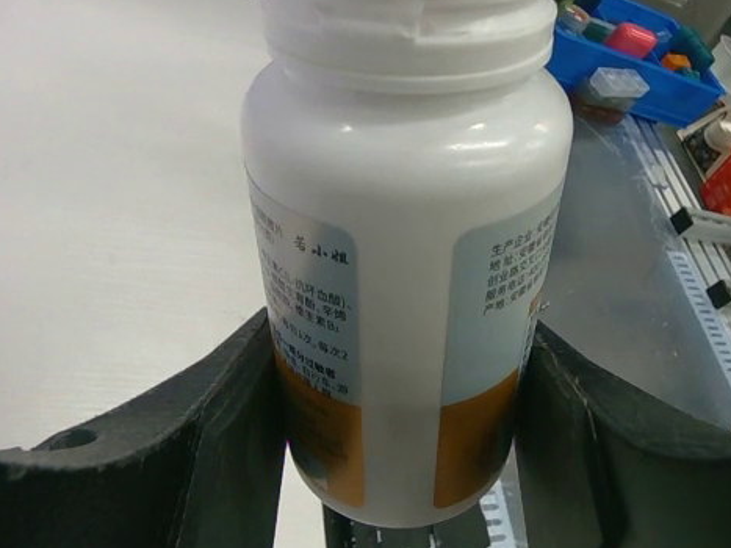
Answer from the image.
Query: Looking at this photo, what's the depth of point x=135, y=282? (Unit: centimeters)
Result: 45.2 cm
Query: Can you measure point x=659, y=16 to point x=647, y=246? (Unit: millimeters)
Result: 456 mm
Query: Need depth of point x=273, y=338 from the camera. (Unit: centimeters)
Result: 11.9 cm
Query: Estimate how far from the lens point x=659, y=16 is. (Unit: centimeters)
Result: 94.4 cm
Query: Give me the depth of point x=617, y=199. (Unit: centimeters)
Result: 77.0 cm
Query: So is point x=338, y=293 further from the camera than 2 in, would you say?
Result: yes
